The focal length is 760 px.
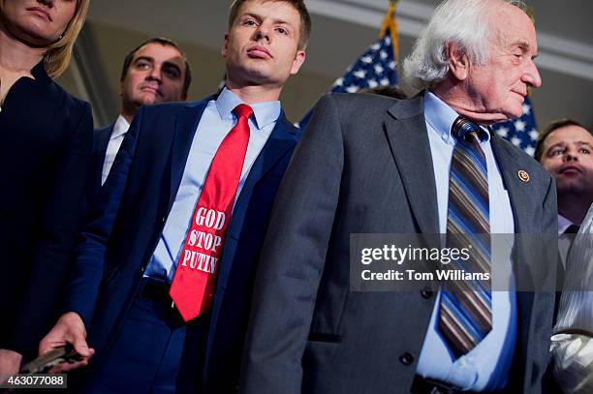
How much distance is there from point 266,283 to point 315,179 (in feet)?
0.78

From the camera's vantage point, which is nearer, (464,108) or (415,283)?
(415,283)

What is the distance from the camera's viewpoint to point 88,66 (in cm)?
687

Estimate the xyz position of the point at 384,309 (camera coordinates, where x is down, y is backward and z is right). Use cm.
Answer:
(22, -148, 17)

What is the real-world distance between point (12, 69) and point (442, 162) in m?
1.05

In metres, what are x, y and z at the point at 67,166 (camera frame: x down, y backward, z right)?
(-0.07, -1.79, -0.54)

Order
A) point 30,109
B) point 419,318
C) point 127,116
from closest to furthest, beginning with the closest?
point 419,318
point 30,109
point 127,116

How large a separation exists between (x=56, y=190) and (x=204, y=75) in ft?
17.6

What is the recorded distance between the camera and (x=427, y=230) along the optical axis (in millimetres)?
1523

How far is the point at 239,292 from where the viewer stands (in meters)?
1.71

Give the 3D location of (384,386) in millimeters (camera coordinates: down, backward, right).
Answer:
(357, -1429, 165)

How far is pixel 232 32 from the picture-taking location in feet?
7.02

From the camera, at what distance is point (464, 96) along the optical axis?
1.85m

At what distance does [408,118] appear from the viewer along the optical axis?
1.71m

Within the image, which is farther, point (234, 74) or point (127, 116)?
point (127, 116)

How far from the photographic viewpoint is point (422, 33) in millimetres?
2018

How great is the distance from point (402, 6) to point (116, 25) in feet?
7.72

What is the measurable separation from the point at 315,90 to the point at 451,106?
5207 millimetres

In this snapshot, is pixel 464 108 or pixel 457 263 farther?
pixel 464 108

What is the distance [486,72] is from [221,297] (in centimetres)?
83

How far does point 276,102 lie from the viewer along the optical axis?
2.04 metres

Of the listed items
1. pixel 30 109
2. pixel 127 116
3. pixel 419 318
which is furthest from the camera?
pixel 127 116

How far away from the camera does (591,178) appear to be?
9.37 feet
